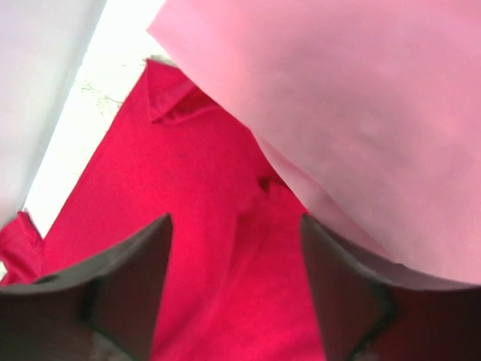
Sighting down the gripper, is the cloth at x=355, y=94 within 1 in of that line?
no
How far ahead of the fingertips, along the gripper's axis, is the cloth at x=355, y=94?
Around 0.017 m to go.
